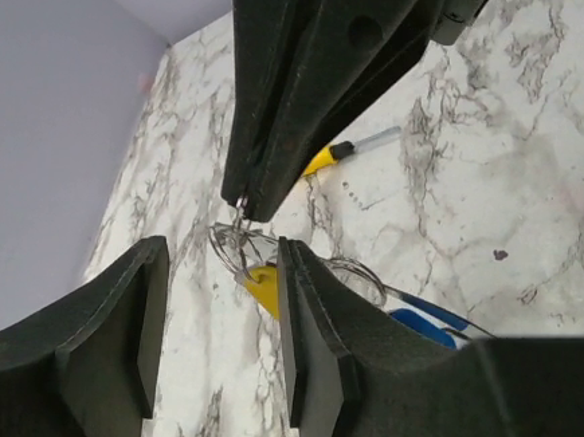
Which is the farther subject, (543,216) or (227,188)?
(543,216)

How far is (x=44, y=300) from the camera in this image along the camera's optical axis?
0.690 metres

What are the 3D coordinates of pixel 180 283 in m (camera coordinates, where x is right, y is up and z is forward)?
(-0.121, -0.070, 0.566)

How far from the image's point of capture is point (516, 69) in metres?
0.417

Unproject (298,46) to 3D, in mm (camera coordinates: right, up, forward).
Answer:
(2, 42, 126)

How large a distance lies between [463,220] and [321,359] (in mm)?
334

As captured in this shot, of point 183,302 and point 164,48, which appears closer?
point 183,302

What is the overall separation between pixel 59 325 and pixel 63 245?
697mm

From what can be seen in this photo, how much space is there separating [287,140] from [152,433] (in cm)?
43.3

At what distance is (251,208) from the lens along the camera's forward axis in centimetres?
16.8

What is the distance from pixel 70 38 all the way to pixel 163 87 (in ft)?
0.523

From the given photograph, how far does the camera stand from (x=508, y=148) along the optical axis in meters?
0.392

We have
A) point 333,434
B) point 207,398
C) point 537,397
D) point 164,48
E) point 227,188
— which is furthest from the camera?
point 164,48

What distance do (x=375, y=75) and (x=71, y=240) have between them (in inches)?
26.08

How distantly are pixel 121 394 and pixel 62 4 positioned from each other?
826mm

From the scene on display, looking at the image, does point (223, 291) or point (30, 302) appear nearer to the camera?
point (223, 291)

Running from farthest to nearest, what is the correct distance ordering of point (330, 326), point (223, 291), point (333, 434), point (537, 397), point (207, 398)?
point (223, 291)
point (207, 398)
point (330, 326)
point (333, 434)
point (537, 397)

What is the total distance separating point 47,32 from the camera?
737 millimetres

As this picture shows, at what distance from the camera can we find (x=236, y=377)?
45.7cm

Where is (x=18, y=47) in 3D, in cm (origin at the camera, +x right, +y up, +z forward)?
(-38.8, 24.2, 69.8)

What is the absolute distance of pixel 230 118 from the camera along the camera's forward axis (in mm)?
655

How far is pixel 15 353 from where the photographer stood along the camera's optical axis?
0.069 meters

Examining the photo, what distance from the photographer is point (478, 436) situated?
0.034 meters
